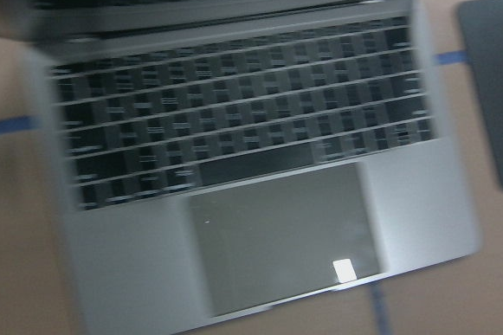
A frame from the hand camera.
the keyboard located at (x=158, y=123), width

10.4 centimeters

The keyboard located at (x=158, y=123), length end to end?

28.1 centimeters

